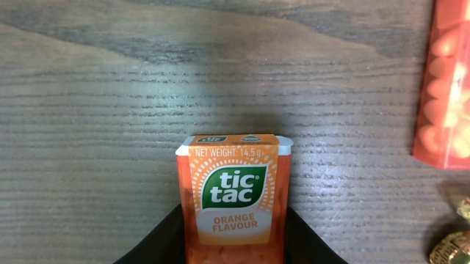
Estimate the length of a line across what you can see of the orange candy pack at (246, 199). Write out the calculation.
Physical size ≈ 3.4 cm
Endpoints: (181, 199), (286, 199)
Size in the image = 286 − 181 = 105 px
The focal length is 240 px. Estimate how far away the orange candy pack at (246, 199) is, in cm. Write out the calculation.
Depth = focal length × physical size / size in the image = 240 × 3.4 / 105 = 7.8 cm
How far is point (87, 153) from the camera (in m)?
0.095
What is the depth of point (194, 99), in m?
0.092
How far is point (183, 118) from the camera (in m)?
0.093
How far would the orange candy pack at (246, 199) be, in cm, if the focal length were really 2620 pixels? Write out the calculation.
Depth = focal length × physical size / size in the image = 2620 × 3.4 / 105 = 84.8 cm
